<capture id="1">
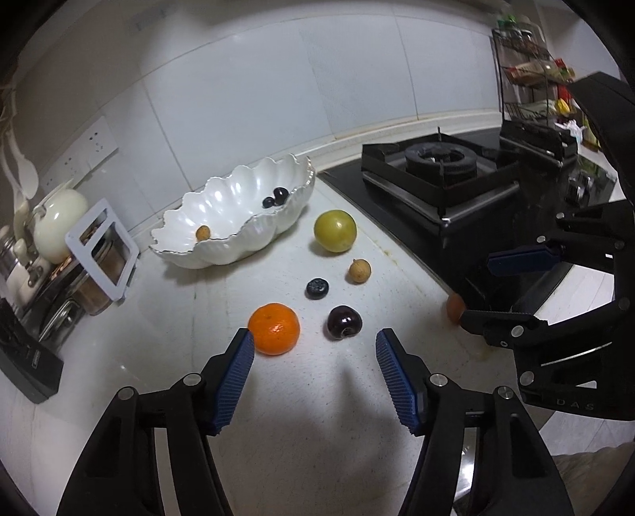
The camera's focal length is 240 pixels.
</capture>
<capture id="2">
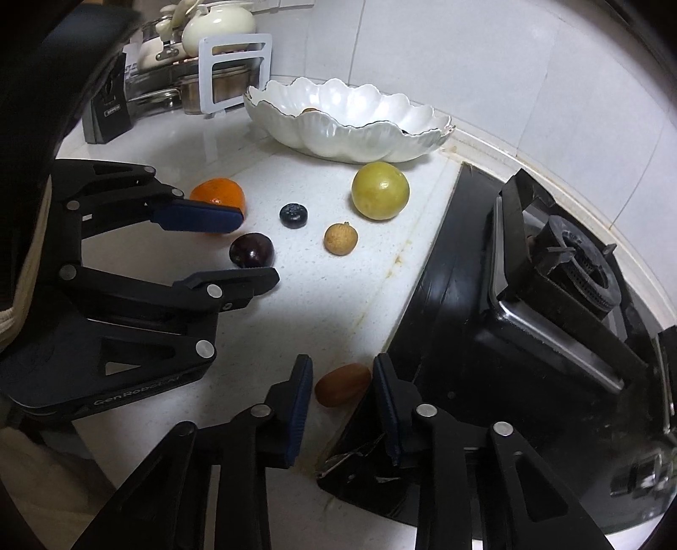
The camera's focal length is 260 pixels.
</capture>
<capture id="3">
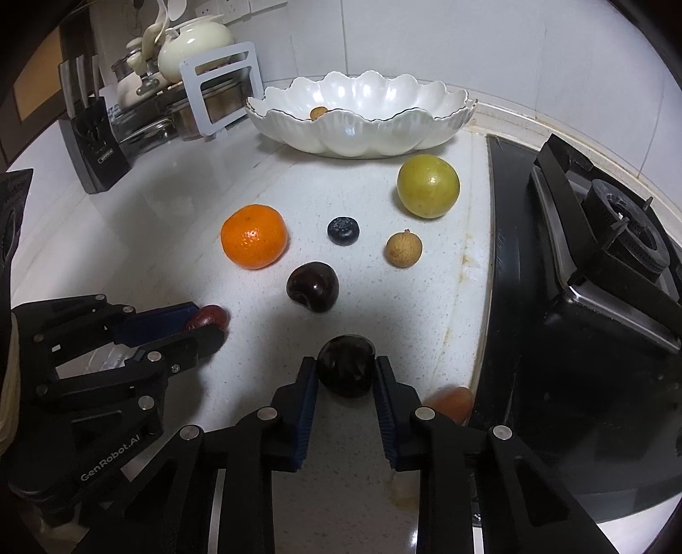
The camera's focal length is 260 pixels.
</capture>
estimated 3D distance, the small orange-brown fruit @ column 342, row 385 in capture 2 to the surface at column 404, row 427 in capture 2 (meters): 0.05
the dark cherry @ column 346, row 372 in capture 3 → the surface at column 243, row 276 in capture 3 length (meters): 0.11
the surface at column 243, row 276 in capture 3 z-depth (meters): 0.17
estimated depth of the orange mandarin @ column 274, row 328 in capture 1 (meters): 0.19
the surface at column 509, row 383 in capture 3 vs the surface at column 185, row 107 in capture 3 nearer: surface at column 509, row 383 in capture 3
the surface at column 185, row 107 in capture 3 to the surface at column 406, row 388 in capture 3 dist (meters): 0.53
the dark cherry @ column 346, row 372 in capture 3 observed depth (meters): 0.11
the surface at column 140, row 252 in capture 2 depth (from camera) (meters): 0.16
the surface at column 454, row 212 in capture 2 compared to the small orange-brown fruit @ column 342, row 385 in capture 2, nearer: small orange-brown fruit @ column 342, row 385 in capture 2
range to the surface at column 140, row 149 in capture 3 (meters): 0.45
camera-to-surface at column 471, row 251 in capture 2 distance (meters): 0.21
